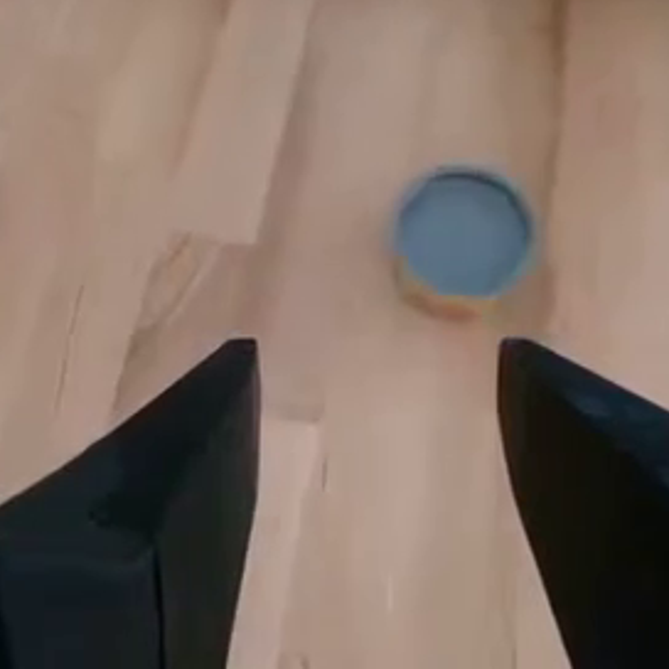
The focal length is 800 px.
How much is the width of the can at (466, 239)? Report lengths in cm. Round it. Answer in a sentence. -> From the image, the width of the can at (466, 239) is estimated at 7 cm.
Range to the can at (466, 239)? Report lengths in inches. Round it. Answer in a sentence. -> From the viewpoint of this photo, the can at (466, 239) is 15 in away.
